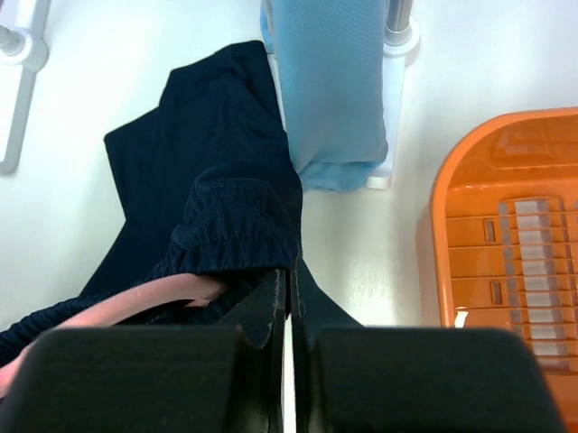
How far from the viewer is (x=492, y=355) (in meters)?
0.033

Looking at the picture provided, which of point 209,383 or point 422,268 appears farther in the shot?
point 422,268

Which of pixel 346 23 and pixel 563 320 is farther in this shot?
pixel 563 320

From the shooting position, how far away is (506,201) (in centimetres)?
37.5

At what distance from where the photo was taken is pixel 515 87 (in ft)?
1.341

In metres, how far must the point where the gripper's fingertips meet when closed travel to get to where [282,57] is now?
0.106

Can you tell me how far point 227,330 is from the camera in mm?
36

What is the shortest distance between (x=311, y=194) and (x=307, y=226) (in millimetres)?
39

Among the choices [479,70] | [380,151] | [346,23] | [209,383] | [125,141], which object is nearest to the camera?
[209,383]

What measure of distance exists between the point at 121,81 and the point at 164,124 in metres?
0.099

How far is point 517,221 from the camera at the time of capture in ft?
1.217

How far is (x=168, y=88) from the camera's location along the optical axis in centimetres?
46.7

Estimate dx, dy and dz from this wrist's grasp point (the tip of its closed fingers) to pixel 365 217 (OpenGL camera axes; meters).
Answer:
(0.086, 0.022, -0.261)

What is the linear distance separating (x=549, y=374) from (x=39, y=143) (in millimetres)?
677

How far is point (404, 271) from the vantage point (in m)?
0.395

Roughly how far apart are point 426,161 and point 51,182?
49.0 centimetres

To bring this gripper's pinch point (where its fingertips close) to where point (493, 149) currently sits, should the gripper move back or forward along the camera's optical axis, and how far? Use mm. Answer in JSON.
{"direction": "forward", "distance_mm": 133}

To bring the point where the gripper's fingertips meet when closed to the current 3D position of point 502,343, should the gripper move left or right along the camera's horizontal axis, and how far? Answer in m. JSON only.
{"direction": "right", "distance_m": 0.022}

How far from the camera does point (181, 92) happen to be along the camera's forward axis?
0.462 m

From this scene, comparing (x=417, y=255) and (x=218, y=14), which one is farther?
(x=218, y=14)

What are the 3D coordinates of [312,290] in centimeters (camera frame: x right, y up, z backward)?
(0.6, -2.1, -10.5)

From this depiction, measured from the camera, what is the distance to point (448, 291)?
231 millimetres

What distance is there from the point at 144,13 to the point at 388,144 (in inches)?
15.39

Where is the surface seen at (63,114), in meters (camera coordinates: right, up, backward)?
(-0.320, 0.149, -0.489)

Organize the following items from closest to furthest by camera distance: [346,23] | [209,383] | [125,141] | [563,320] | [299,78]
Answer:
1. [209,383]
2. [346,23]
3. [299,78]
4. [563,320]
5. [125,141]

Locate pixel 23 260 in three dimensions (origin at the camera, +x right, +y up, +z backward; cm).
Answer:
(-35.7, -5.3, -46.5)

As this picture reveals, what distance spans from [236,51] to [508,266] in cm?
41.2
